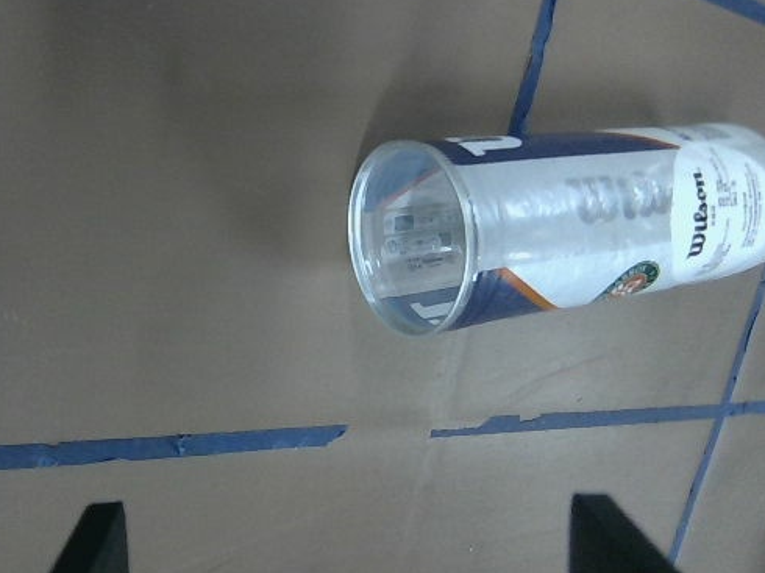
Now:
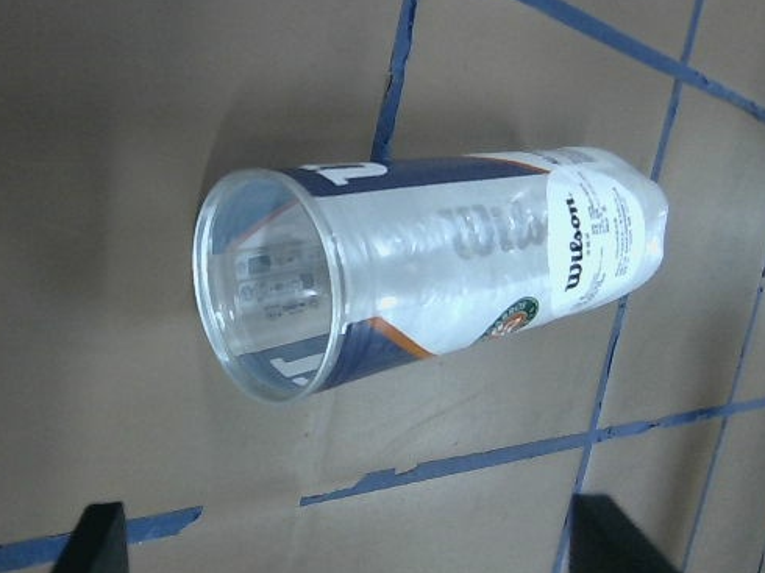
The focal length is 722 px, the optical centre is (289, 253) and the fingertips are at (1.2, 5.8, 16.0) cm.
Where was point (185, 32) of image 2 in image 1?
[350, 23]
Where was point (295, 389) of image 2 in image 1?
[430, 327]
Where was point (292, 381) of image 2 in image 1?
[428, 321]
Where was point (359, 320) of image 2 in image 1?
[489, 270]
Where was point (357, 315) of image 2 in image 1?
[487, 265]
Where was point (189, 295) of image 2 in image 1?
[344, 246]
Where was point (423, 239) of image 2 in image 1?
[550, 204]
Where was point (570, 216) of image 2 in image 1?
[696, 189]
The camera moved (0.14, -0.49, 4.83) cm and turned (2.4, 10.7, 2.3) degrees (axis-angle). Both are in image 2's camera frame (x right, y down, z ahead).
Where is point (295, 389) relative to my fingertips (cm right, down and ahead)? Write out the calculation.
In image 1: (430, 327)
Lens distortion: small
Corrected for the turn = (430, 327) rotated by (-2.4, -10.7, -2.3) degrees = (297, 353)
Disparity in y = 353 - 389 = -36 px
Pixels from centre = 353 - 253 = 100 px
Depth = (focal length × move down - pixels from centre × move ahead) / disparity = (722 × (-0.49) - 100 × 4.83) / (-36) = (-353.78 - 483) / (-36) = -836.78 / (-36) = 23.2 cm
Right of the camera = (x - centre x) × depth / focal length = (295 - 289) × 23.2 / 722 = 0.2 cm
Down from the camera = (y - centre y) × depth / focal length = (389 - 253) × 23.2 / 722 = 4.4 cm
Offset = (right, down, depth) - fingertips = (0.2, 4.4, 23.2) - (1.2, 5.8, 16.0) = (-1.0, -1.4, 7.2) cm
Would closing now pinch that exact spot? no
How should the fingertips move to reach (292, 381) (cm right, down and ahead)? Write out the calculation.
In image 1: (428, 321)
Lens distortion: small
Corrected for the turn = (428, 321) rotated by (-2.4, -10.7, -2.3) degrees = (295, 347)
Disparity in y = 347 - 381 = -34 px
Pixels from centre = 347 - 253 = 94 px
Depth = (focal length × move down - pixels from centre × move ahead) / disparity = (722 × (-0.49) - 94 × 4.83) / (-34) = (-353.78 - 454.02) / (-34) = -807.8 / (-34) = 23.8 cm
Right of the camera = (x - centre x) × depth / focal length = (292 - 289) × 23.8 / 722 = 0.1 cm
Down from the camera = (y - centre y) × depth / focal length = (381 - 253) × 23.8 / 722 = 4.2 cm
Offset = (right, down, depth) - fingertips = (0.1, 4.2, 23.8) - (1.2, 5.8, 16.0) = (-1.1, -1.6, 7.8) cm
Would closing now pinch that exact spot? no
